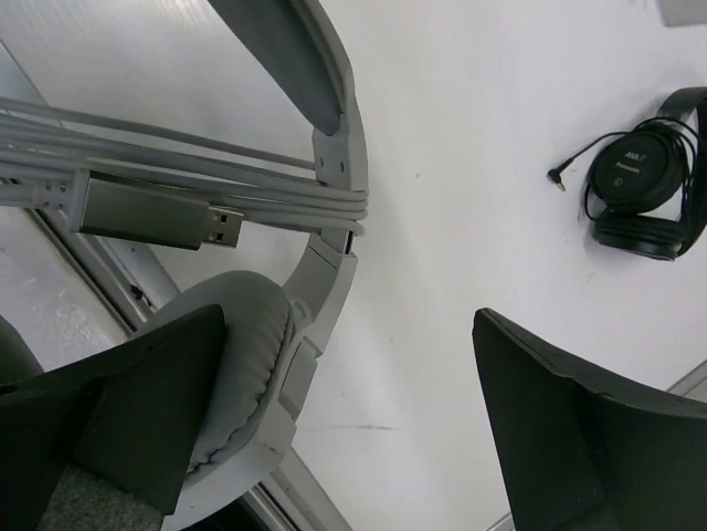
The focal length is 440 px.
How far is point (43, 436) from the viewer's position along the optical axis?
0.07 meters

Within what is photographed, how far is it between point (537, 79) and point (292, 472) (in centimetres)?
39.3

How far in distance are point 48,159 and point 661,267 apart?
0.56 metres

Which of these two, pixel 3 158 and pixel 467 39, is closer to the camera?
pixel 3 158

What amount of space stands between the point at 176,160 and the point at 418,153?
234 millimetres

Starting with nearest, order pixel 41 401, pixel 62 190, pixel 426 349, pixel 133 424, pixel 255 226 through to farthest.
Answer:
pixel 41 401 < pixel 133 424 < pixel 62 190 < pixel 255 226 < pixel 426 349

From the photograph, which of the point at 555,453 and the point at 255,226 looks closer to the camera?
the point at 555,453

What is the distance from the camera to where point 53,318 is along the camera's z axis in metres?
0.27

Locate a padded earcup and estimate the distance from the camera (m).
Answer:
(236, 366), 0.141 m

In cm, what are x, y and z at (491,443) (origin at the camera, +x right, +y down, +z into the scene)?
(13.7, 19.3, 46.2)

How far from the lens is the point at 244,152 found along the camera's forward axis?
288 millimetres

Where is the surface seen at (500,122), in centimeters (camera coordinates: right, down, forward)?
(11.2, -11.4, 35.2)

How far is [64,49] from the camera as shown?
23.9cm

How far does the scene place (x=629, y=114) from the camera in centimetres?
39.9

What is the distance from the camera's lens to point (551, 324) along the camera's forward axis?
442 mm

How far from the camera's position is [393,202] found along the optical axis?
0.34 m

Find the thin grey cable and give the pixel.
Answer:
(169, 163)

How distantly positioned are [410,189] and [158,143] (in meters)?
0.18

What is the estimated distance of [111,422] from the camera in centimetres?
8.4
